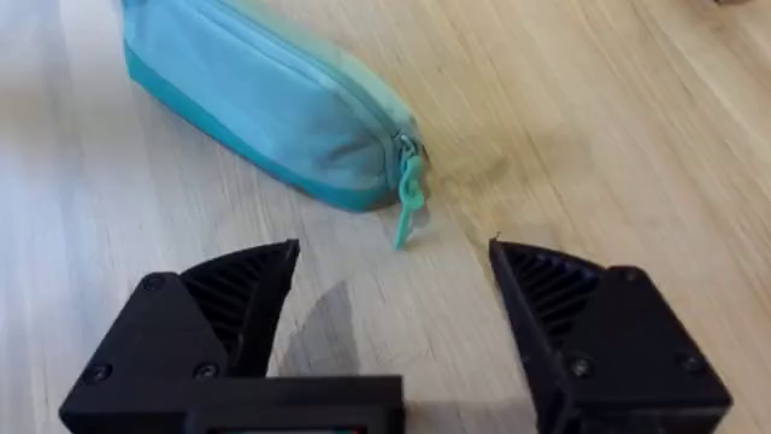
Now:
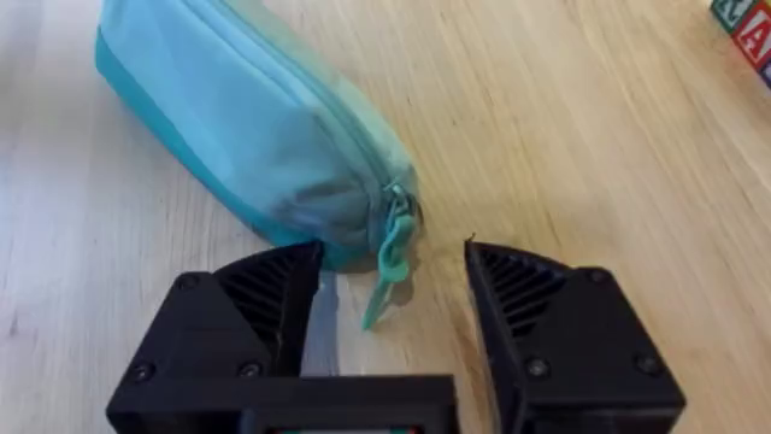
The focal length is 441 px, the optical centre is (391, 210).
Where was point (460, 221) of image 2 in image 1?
[458, 150]
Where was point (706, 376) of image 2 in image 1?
[659, 237]
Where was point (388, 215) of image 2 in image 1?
[401, 158]
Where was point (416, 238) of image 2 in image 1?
[425, 172]
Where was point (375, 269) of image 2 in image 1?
[398, 201]
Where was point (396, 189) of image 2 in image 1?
[404, 138]
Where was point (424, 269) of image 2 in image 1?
[436, 196]
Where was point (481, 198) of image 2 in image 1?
[471, 130]
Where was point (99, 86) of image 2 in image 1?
[131, 90]
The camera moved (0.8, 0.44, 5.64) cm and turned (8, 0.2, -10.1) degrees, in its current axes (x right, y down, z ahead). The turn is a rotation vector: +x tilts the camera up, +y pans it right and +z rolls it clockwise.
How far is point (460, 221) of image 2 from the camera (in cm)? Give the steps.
Match in image 1: (458, 150)
Lens distortion: small
With the camera's turn undone = (458, 150) rotated by (-8, -0.2, 10.1) degrees = (460, 224)
Parallax in y = 224 - 221 = 3 px, too small to triangulate
Depth ~ 23.4 cm
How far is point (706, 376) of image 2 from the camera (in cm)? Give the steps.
Match in image 1: (659, 237)
Lens distortion: small
With the camera's turn undone = (659, 237) rotated by (-8, -0.2, 10.1) degrees = (649, 347)
Parallax in x = 649 - 706 = -57 px
Pixels from centre = 649 - 391 = 258 px
Depth = (focal length * move right - pixels from centre * move ahead) / parallax = (441 * 0.8 - 258 * 5.64) / (-57) = (352.8 - 1455.12) / (-57) = -1102.32 / (-57) = 19.3 cm
